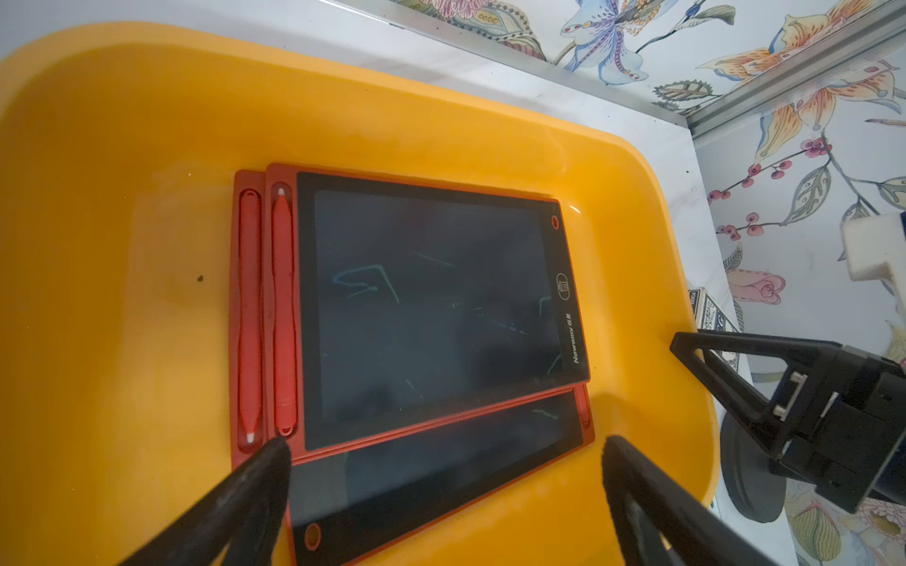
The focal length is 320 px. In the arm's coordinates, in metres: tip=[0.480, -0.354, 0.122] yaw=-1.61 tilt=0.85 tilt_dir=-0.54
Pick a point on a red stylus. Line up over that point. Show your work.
Red stylus: pixel (250, 201)
Going straight down, the gripper lands at: (373, 417)
Error right in the image ≈ -0.068 m
Error up in the image ≈ 0.101 m
Image right, in the arm's axes = (cos(yaw), sin(yaw)) = (cos(-1.61), sin(-1.61)) = (-0.039, -0.999)
Image up, in the arm's axes = (-sin(yaw), cos(yaw)) = (0.999, -0.039)
Move = error right · image right + error up · image up = -0.068 · (-0.039, -0.999) + 0.101 · (0.999, -0.039) = (0.104, 0.064) m
Goal = tip + move = (0.480, -0.354) + (0.104, 0.064) = (0.584, -0.290) m
Length of the move = √(0.104² + 0.064²) = 0.122 m
Lined up before the move (within 0.02 m)? 0.122 ≥ 0.02, so no
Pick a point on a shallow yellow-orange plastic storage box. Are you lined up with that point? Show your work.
Shallow yellow-orange plastic storage box: pixel (139, 111)
Going straight down, the gripper lands at: (373, 417)
Error right in the image ≈ -0.107 m
Error up in the image ≈ 0.117 m
Image right, in the arm's axes = (cos(yaw), sin(yaw)) = (cos(-1.61), sin(-1.61)) = (-0.039, -0.999)
Image up, in the arm's axes = (-sin(yaw), cos(yaw)) = (0.999, -0.039)
Move = error right · image right + error up · image up = -0.107 · (-0.039, -0.999) + 0.117 · (0.999, -0.039) = (0.121, 0.102) m
Goal = tip + move = (0.480, -0.354) + (0.121, 0.102) = (0.601, -0.252) m
Length of the move = √(0.121² + 0.102²) = 0.158 m
Lined up (within 0.02 m)? 0.158 ≥ 0.02, so no
